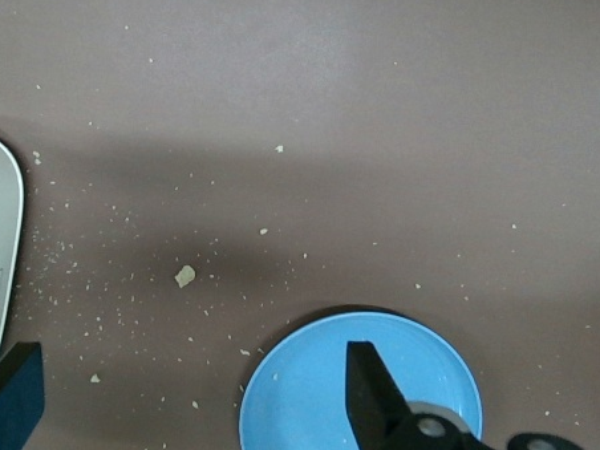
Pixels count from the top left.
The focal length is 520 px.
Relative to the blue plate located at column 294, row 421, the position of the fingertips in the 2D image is higher.
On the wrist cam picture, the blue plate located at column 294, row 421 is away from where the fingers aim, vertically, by 18.6 cm down.
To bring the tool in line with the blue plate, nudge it right.
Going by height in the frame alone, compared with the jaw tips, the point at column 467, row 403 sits lower.
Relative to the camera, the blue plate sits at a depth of 43.7 cm.
